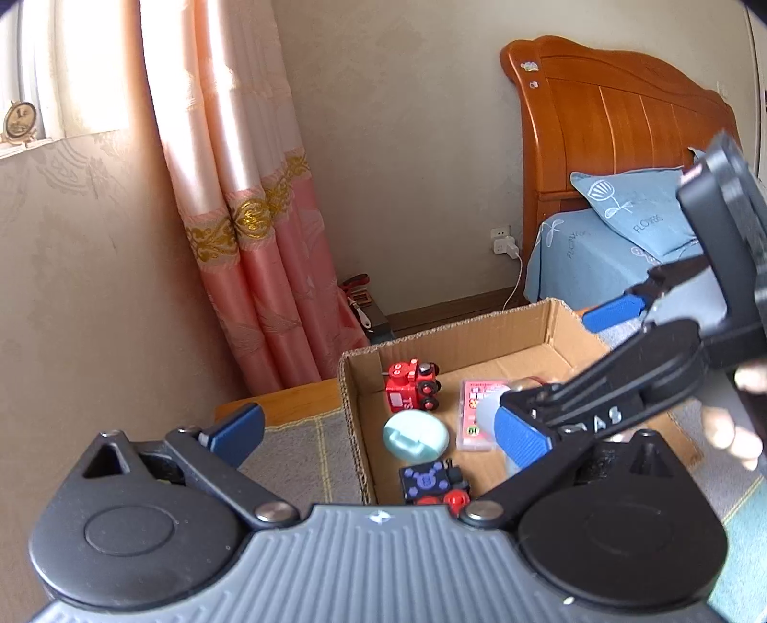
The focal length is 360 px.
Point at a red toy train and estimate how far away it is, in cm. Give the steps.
Pixel: (413, 386)
Edge pixels: (385, 387), (440, 383)
Size in pixels = sqrt((440 - 385)**2 + (387 - 383)**2) = 55 px
Physical size ~ 5.2 cm
Distance from the camera = focal length * physical size / size in pixels = 360 * 5.2 / 55 = 34.0 cm
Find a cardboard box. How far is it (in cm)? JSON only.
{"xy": [541, 340], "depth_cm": 40.3}
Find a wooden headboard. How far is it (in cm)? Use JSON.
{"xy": [598, 111], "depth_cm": 92.5}
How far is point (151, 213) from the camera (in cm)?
37.1
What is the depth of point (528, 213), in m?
1.129
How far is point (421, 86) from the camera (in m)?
0.948
